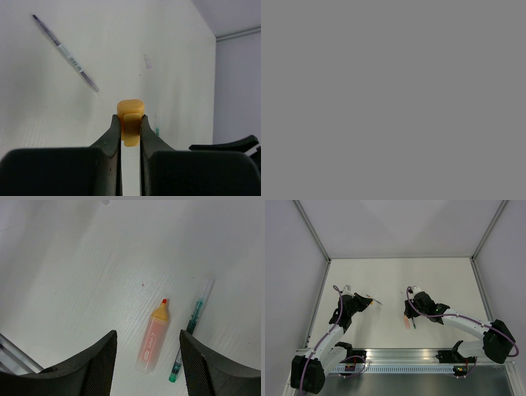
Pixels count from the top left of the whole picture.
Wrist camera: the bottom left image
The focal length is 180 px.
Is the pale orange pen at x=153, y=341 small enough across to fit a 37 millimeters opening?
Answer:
yes
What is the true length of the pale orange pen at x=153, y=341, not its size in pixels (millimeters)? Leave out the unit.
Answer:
105
